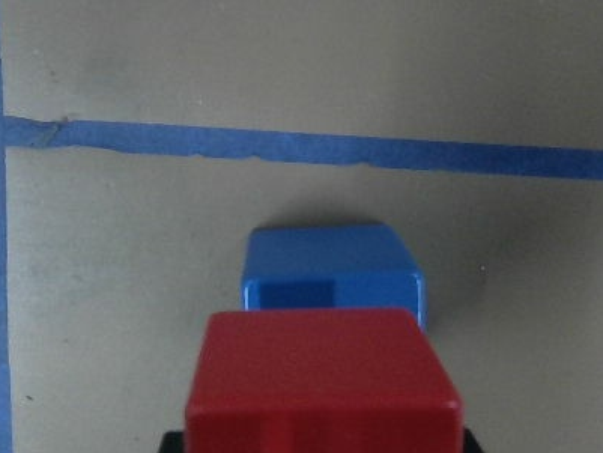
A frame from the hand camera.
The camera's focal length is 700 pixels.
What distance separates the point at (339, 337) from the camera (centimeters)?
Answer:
15.7 cm
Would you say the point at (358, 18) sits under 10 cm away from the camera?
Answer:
no
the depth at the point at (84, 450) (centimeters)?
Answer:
25.2 cm
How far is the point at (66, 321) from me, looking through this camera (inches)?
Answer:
9.4 in
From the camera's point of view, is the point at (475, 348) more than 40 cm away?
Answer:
no
